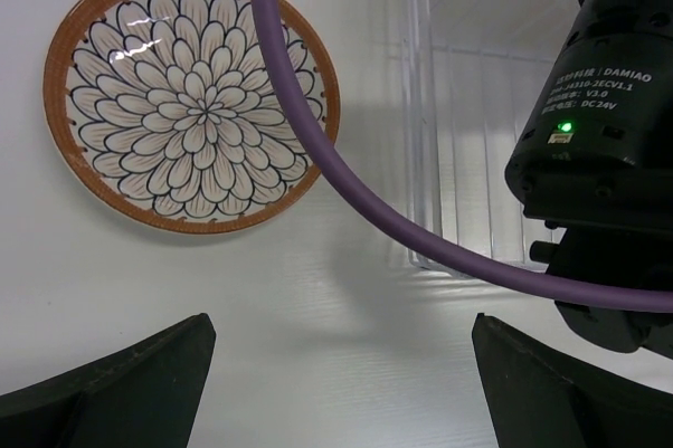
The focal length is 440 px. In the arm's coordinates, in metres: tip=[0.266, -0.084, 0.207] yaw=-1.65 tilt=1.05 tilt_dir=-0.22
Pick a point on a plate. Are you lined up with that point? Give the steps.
Plate: pixel (167, 120)
Going straight down, the gripper lands at: (291, 333)
Gap right in the image ≈ -0.097 m
Gap up in the image ≈ 0.160 m
Image right, in the arm's axes = (cos(yaw), sin(yaw)) = (cos(-1.65), sin(-1.65)) = (-0.079, -0.997)
Image up, in the arm's axes = (-sin(yaw), cos(yaw)) = (0.997, -0.079)
Move = gap right · image right + gap up · image up = -0.097 · (-0.079, -0.997) + 0.160 · (0.997, -0.079) = (0.167, 0.084) m
Target = tip + move = (0.266, -0.084) + (0.167, 0.084) = (0.433, 0.000) m
Length of the move = √(0.167² + 0.084²) = 0.187 m
Lined up (within 0.02 m)? 0.187 ≥ 0.02, so no
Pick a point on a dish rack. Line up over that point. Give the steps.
Dish rack: pixel (476, 56)
Going straight down, the gripper lands at: (291, 333)
Gap right in the image ≈ 0.167 m
Gap up in the image ≈ 0.256 m
Image right, in the arm's axes = (cos(yaw), sin(yaw)) = (cos(-1.65), sin(-1.65)) = (-0.079, -0.997)
Image up, in the arm's axes = (-sin(yaw), cos(yaw)) = (0.997, -0.079)
Move = gap right · image right + gap up · image up = 0.167 · (-0.079, -0.997) + 0.256 · (0.997, -0.079) = (0.242, -0.187) m
Target = tip + move = (0.266, -0.084) + (0.242, -0.187) = (0.508, -0.271) m
Length of the move = √(0.242² + (-0.187)²) = 0.306 m
Lined up already (within 0.02 m)? 0.306 ≥ 0.02, so no
